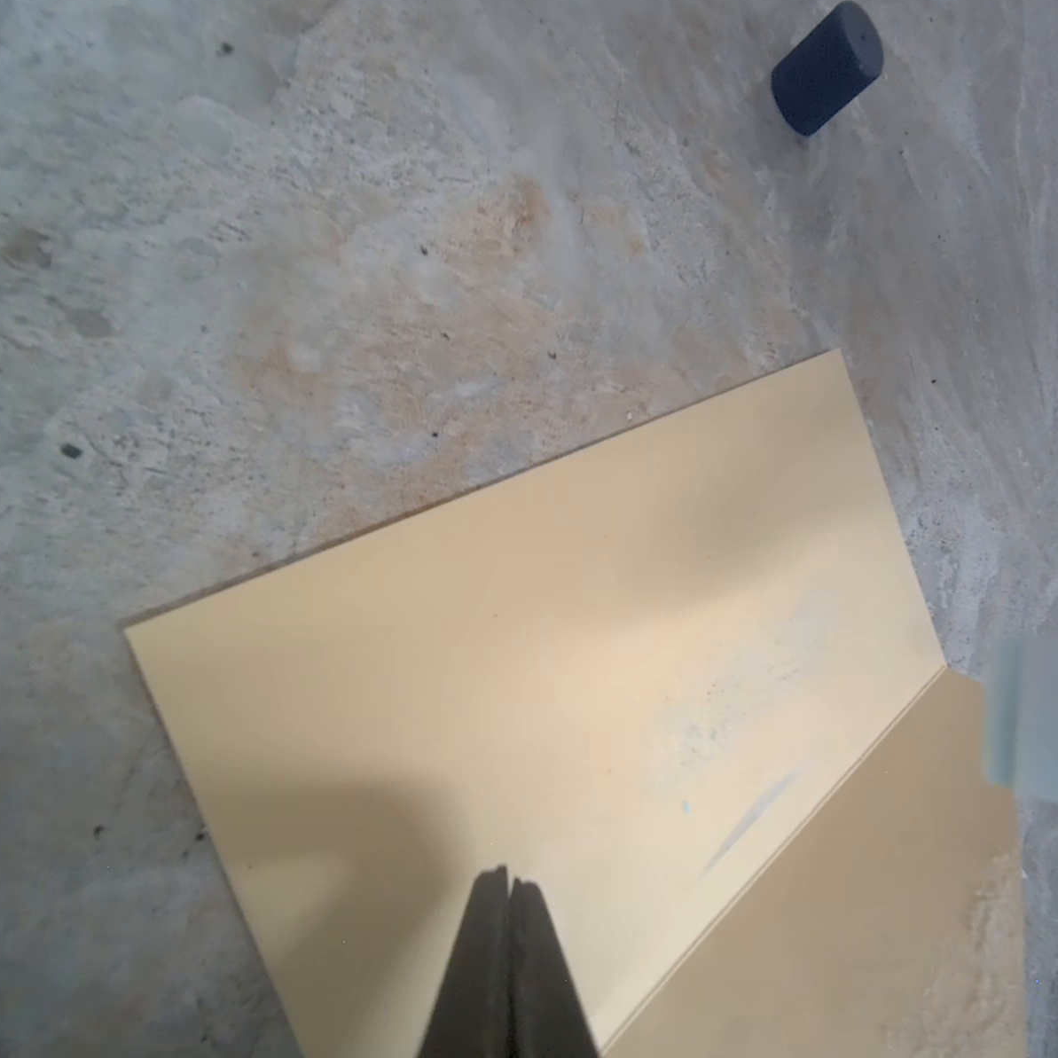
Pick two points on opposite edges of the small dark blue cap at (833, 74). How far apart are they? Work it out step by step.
Actual size ≈ 2.5 cm
Opposite edges: (801, 42), (855, 96)
Size in the image = √((855 - 801)² + (96 - 42)²) = 76 px
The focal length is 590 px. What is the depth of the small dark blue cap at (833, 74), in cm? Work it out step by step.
Distance from the camera = focal length × actual size / size in the image = 590 × 2.5 / 76 = 19.4 cm
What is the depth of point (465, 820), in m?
0.116
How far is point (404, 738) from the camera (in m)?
0.113
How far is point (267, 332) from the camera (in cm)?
11.1
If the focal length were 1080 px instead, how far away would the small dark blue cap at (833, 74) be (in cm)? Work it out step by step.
Distance from the camera = focal length × actual size / size in the image = 1080 × 2.5 / 76 = 35.5 cm
